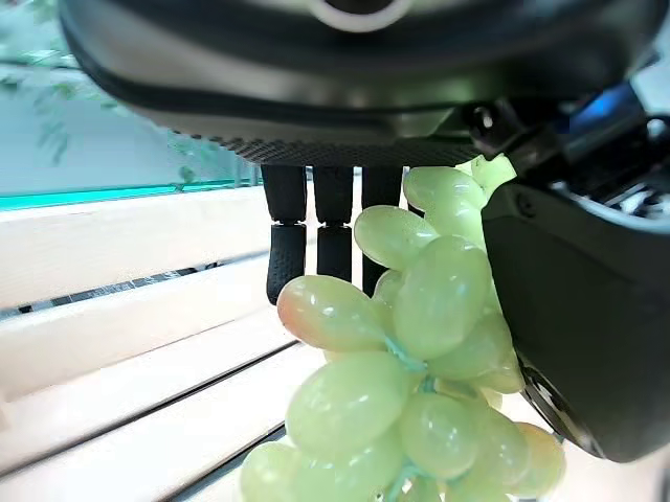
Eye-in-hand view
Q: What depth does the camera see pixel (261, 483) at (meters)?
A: 0.069 m
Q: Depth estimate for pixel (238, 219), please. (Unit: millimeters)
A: 286 mm
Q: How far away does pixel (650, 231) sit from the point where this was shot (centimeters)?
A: 4.5 cm
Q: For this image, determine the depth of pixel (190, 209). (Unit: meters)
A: 0.254 m
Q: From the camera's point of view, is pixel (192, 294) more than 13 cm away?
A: yes
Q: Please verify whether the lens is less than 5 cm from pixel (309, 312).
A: no
